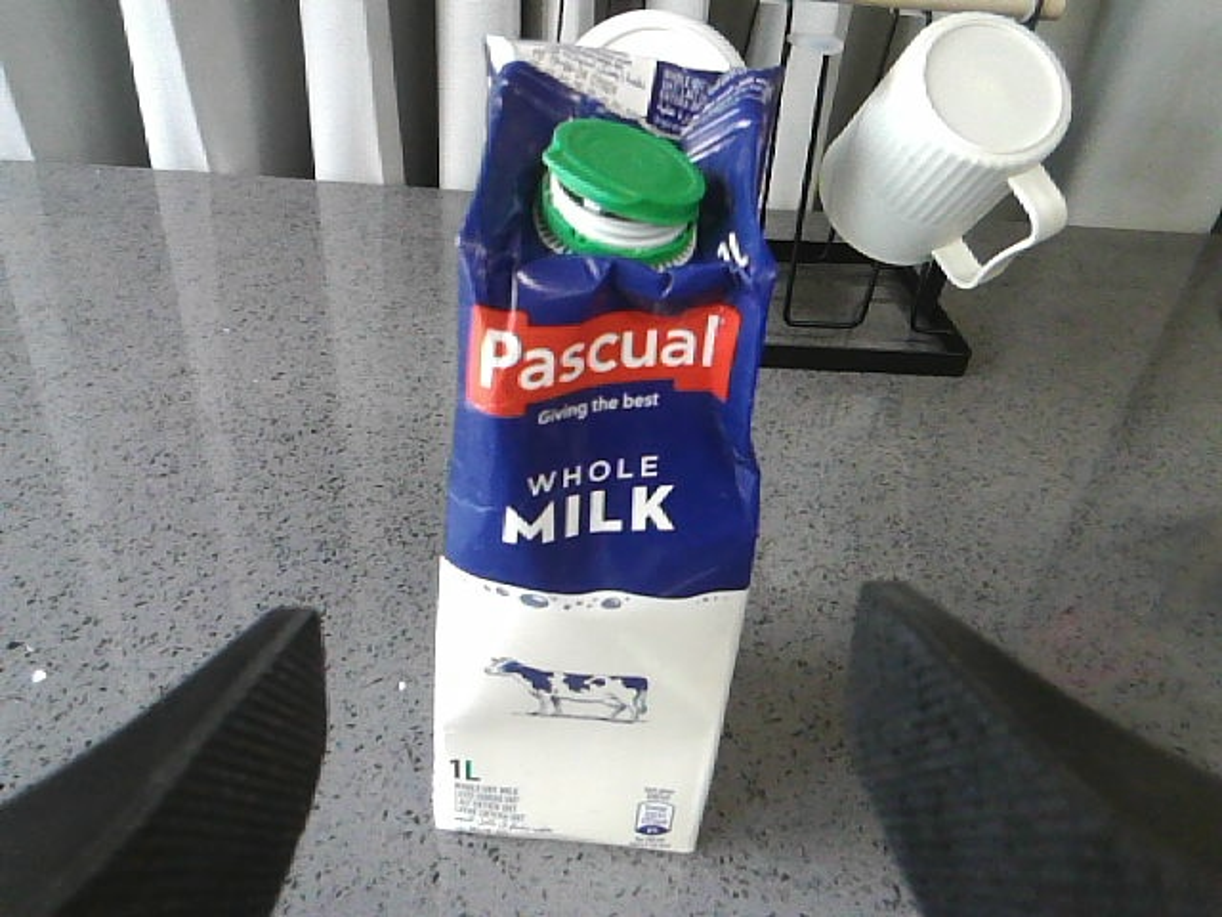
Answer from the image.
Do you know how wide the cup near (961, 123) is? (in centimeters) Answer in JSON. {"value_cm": 9.9}
